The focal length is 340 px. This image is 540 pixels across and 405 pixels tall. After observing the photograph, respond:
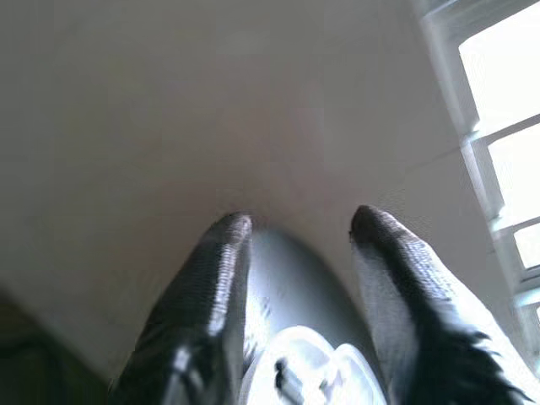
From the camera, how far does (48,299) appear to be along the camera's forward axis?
2.633ft

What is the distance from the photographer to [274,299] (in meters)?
0.370

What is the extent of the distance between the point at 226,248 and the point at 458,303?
0.045 m

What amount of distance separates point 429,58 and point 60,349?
944 mm

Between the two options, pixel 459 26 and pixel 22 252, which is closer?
pixel 459 26

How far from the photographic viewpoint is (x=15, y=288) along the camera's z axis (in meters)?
0.800

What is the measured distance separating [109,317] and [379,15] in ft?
2.660

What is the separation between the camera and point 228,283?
2.59 inches

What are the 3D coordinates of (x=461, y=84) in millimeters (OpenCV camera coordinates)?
(298, -177, 531)

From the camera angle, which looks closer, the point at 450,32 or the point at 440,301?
the point at 440,301

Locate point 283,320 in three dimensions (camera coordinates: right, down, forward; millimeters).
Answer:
(14, 128, 360)

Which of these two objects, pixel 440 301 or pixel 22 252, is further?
pixel 22 252

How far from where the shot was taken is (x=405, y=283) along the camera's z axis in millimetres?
65

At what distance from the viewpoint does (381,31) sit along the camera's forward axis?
43.0 cm

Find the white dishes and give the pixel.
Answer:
[304, 371]

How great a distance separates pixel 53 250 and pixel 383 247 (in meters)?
0.856

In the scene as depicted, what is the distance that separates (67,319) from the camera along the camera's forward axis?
821mm

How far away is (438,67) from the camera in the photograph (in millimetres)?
464
